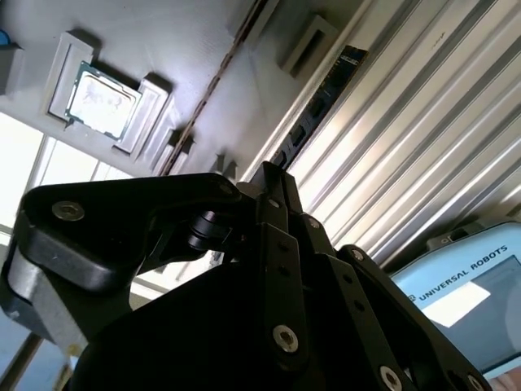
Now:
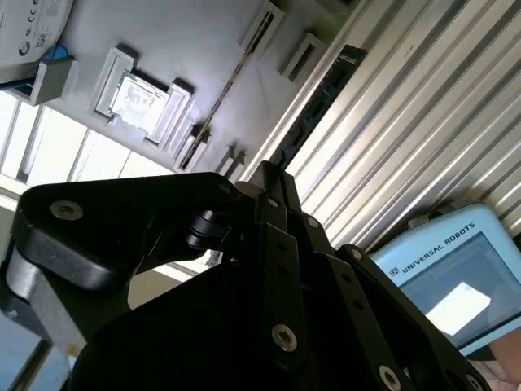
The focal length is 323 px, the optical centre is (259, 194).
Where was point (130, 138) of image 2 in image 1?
[96, 147]
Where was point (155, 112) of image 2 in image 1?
[124, 115]
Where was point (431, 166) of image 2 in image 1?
[455, 178]
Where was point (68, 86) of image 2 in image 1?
[13, 81]
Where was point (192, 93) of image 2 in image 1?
[170, 91]
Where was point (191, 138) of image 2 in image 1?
[169, 148]
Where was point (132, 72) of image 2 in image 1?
[92, 64]
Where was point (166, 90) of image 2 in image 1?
[136, 87]
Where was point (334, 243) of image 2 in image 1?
hidden
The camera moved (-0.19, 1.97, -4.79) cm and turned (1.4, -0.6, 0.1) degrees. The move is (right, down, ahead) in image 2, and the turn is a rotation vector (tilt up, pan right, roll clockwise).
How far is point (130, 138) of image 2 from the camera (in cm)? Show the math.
Match in image 1: (96, 147)
Lens distortion: small
With the camera's turn undone = (96, 147) rotated by (-1.4, 0.6, -0.1) degrees = (101, 156)
Shift in x = 101 - 130 = -29 px
Pixels from centre = 101 - 259 = -158 px
Depth = (focal length * move right - pixels from centre * move ahead) / shift = (323 * (-0.19) - (-158) * (-4.79)) / (-29) = (-61.37 - 756.82) / (-29) = -818.19 / (-29) = 28.2 cm
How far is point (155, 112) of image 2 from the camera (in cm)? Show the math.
Match in image 1: (124, 115)
Lens distortion: small
With the camera's turn undone = (124, 115) rotated by (-1.4, 0.6, -0.1) degrees = (129, 124)
Shift in x = 129 - 155 = -26 px
Pixels from centre = 129 - 259 = -130 px
Depth = (focal length * move right - pixels from centre * move ahead) / shift = (323 * (-0.19) - (-130) * (-4.79)) / (-26) = (-61.37 - 622.7) / (-26) = -684.07 / (-26) = 26.3 cm
